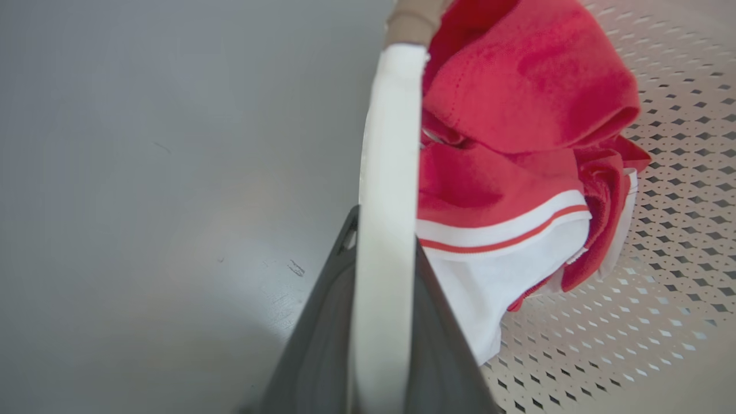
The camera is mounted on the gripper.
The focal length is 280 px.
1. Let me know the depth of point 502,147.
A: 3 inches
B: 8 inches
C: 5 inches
C
